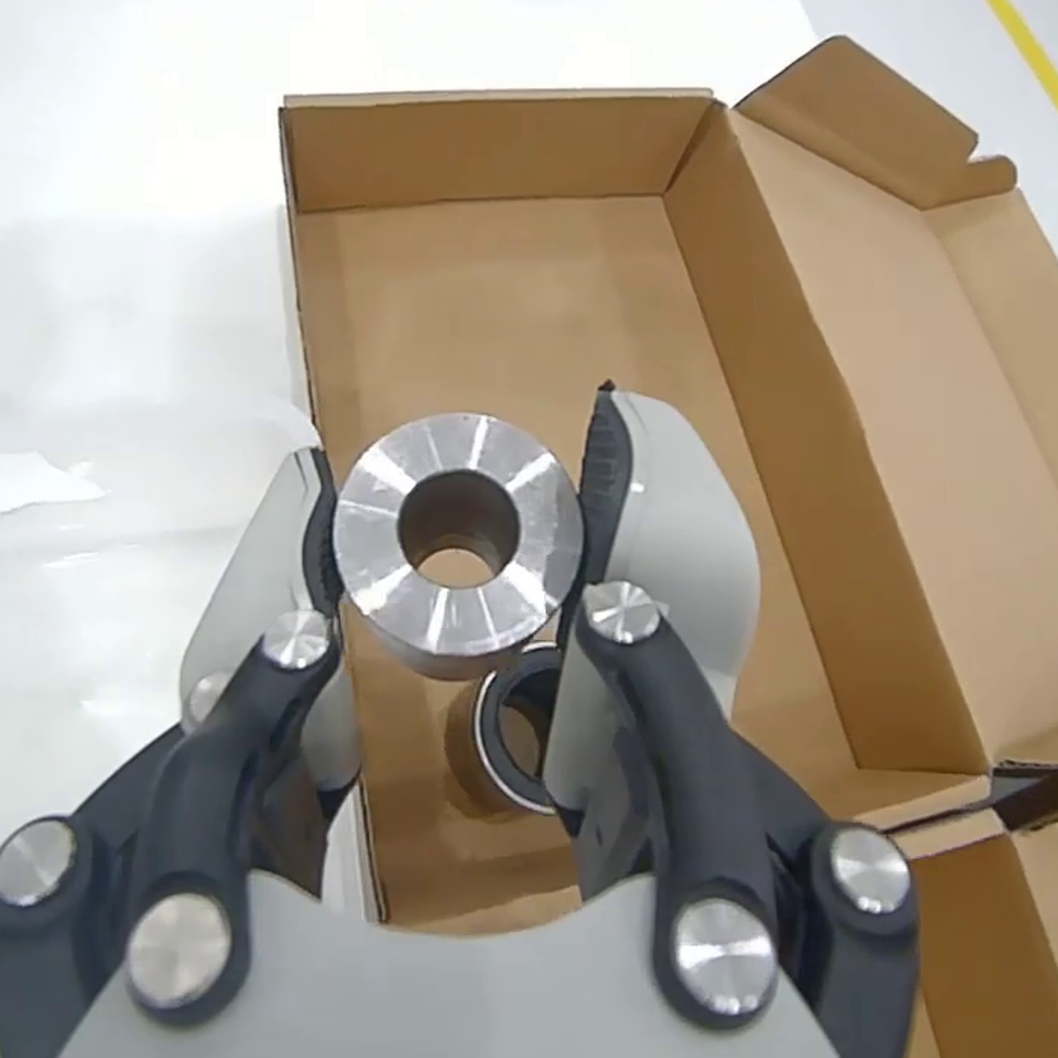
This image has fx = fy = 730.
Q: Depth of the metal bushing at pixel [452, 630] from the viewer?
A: Approximately 106 millimeters.
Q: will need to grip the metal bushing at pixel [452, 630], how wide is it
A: That'd be about 38 millimeters.
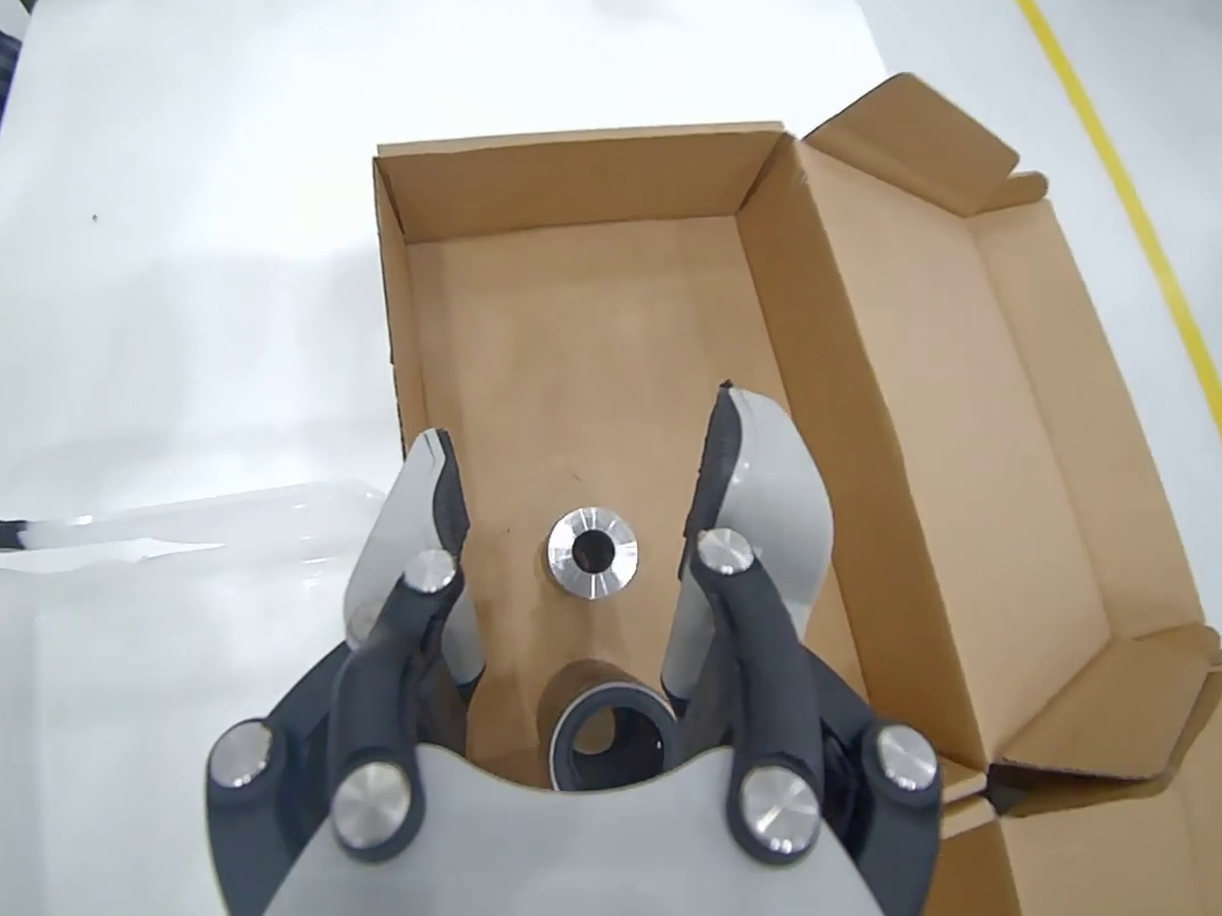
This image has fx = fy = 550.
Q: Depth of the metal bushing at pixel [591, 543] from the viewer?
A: Approximately 268 millimeters.
